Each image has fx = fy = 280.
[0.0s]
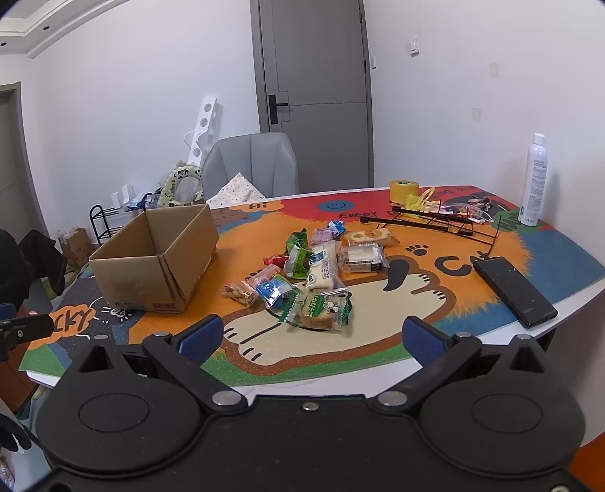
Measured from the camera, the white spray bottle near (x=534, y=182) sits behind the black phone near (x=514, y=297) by 0.181 meters.
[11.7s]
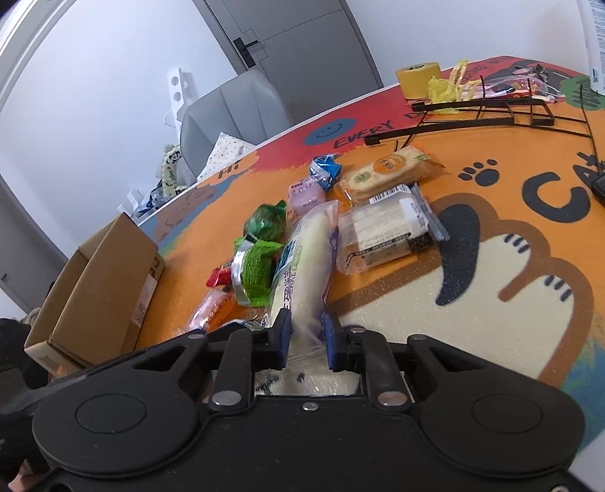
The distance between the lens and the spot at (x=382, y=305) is 0.182 meters.
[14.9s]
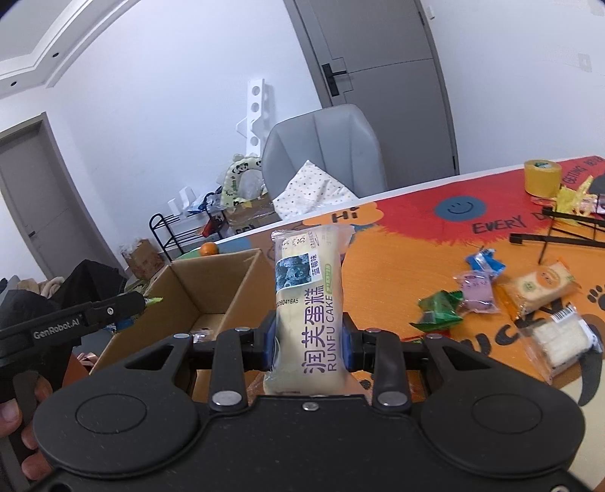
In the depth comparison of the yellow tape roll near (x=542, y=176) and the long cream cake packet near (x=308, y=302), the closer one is the long cream cake packet.
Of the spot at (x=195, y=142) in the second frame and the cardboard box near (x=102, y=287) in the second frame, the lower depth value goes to the cardboard box near (x=102, y=287) in the second frame.
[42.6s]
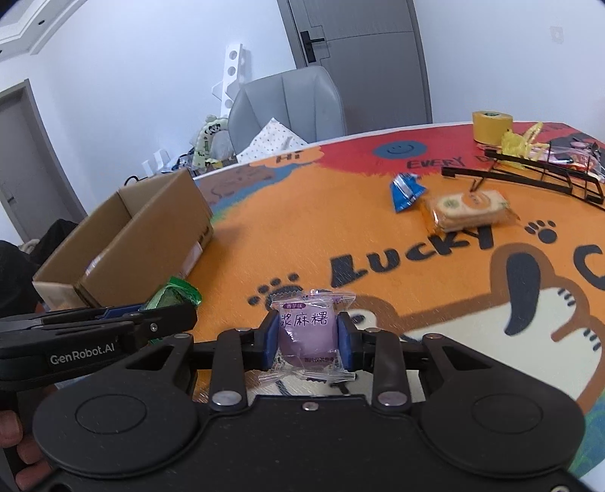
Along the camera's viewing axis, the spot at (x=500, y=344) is 0.160 meters out.
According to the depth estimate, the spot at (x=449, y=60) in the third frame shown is 1.302 meters from the camera.
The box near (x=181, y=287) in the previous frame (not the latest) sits 0.377 meters from the camera.
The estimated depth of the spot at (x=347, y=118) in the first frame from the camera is 2.065 meters.
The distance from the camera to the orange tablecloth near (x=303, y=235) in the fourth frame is 0.322 meters.
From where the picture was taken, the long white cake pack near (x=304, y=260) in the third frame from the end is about 0.163 meters away.
